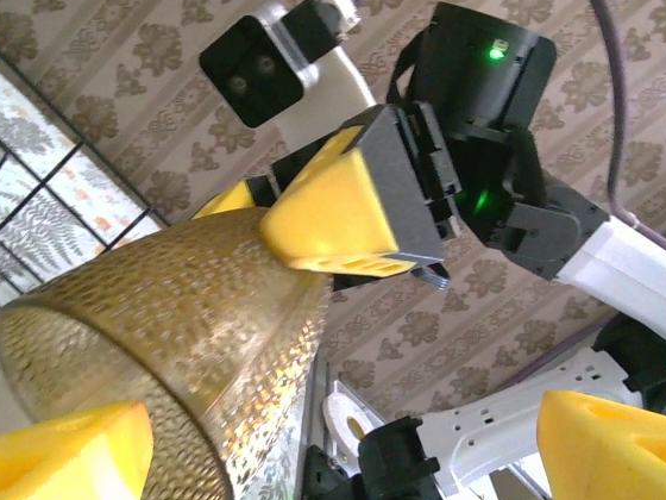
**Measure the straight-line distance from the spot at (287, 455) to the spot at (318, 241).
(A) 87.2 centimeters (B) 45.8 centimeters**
(B)

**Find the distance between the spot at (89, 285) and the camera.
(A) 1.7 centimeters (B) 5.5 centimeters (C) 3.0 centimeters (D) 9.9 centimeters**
(D)

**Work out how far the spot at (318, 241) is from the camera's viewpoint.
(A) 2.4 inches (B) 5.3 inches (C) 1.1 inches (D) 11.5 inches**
(B)

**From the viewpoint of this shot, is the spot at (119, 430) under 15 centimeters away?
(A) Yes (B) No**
(A)

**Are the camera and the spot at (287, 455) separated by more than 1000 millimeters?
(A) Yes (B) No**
(B)

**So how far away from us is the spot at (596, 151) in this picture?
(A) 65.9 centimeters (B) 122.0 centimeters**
(A)

